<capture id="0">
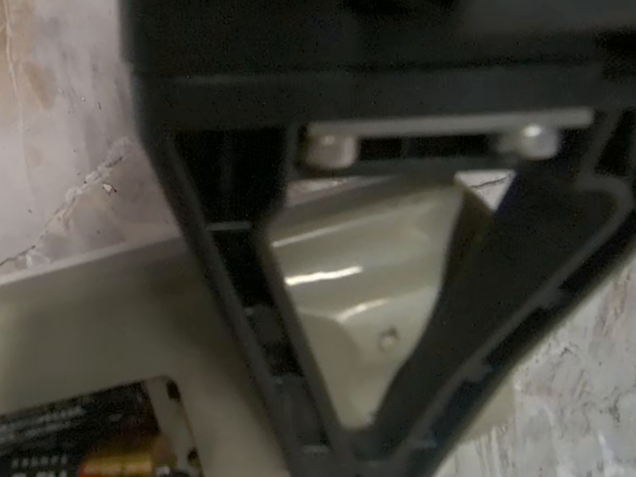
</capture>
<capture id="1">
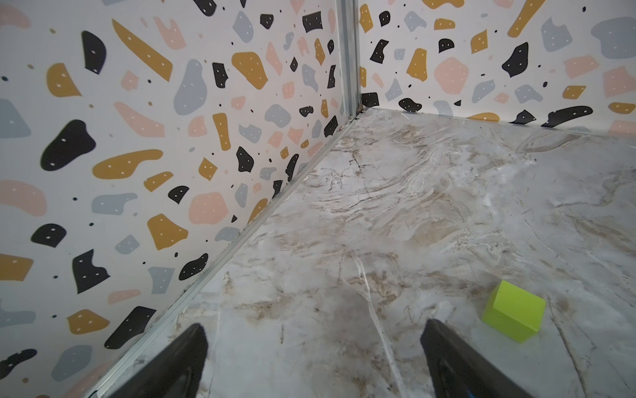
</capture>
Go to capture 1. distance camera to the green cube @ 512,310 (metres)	0.18
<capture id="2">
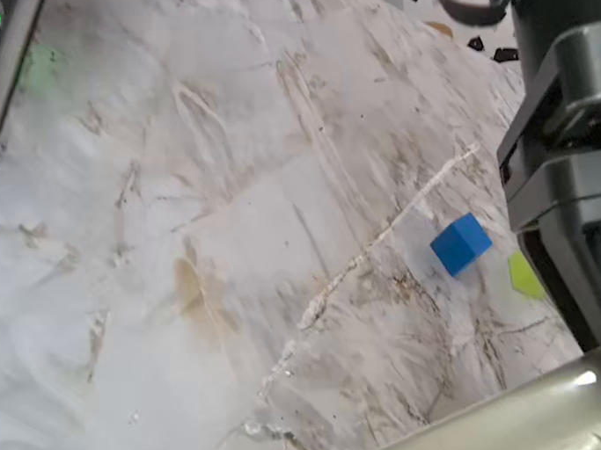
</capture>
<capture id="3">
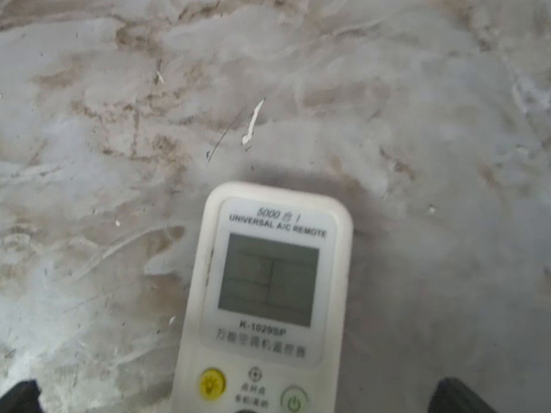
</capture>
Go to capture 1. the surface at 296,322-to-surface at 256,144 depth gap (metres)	0.15
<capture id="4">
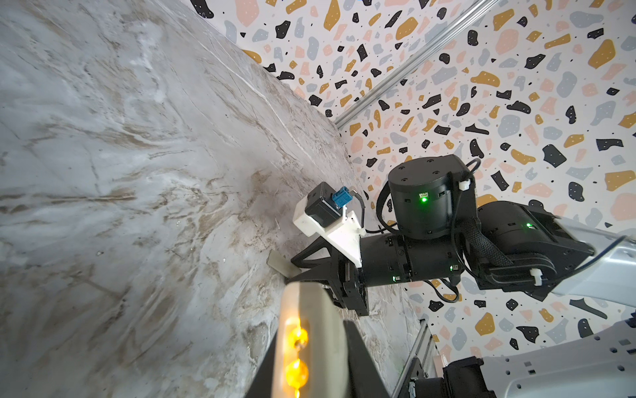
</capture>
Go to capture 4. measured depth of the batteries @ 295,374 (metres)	0.06
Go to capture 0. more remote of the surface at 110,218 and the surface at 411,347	surface at 110,218
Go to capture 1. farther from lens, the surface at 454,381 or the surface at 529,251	surface at 529,251
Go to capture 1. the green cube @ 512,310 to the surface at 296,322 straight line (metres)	0.19
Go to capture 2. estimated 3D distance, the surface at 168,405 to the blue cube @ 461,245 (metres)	0.23
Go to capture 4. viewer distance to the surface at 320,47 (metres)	0.61
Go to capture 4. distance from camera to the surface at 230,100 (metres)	0.38
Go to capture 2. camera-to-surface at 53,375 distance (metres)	0.29
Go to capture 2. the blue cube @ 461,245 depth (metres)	0.43
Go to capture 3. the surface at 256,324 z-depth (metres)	0.13
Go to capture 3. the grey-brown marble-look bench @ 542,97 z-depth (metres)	0.16
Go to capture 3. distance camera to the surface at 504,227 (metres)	0.15
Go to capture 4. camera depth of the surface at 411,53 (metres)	0.73
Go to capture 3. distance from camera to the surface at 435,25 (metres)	0.17
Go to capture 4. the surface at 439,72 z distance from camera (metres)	0.73
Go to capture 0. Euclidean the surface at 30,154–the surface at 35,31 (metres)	0.04
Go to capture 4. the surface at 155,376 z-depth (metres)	0.16
